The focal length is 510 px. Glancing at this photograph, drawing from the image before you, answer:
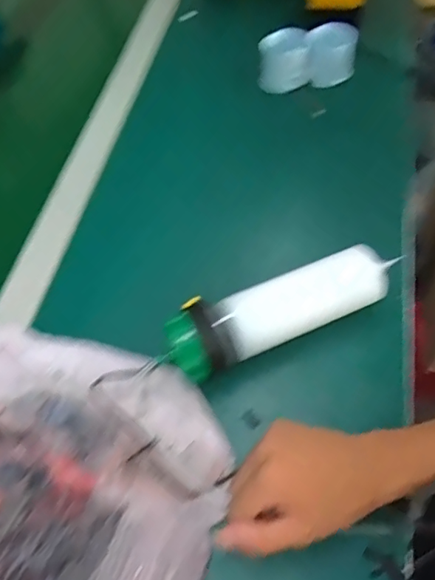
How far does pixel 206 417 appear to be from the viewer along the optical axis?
0.431 metres

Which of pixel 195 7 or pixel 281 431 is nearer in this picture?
pixel 281 431

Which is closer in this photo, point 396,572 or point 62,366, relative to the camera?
point 396,572

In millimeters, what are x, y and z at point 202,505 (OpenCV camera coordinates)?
(-11, 160, 386)

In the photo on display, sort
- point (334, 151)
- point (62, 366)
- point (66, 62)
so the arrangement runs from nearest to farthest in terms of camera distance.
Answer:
1. point (62, 366)
2. point (334, 151)
3. point (66, 62)

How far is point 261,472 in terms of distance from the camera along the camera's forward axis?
1.147 feet

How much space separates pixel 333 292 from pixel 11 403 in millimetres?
291

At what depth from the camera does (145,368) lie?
43.5 centimetres

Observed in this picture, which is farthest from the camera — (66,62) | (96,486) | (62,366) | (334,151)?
(66,62)

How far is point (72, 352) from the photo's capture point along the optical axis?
46.6 cm

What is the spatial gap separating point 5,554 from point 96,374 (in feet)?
0.492

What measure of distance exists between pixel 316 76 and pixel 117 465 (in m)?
0.522

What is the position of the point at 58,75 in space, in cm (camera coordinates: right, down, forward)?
(-28.2, -38.0, 89.6)

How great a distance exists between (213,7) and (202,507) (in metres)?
0.713

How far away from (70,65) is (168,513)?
0.810 m

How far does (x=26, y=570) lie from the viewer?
0.367m

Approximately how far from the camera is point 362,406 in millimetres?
460

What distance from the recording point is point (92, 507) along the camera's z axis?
0.394 m

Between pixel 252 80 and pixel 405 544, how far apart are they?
54.1cm

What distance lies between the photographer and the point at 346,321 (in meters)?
0.458

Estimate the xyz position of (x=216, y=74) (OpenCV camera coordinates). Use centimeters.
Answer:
(-0.2, -28.1, 66.0)

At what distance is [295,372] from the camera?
0.444 m
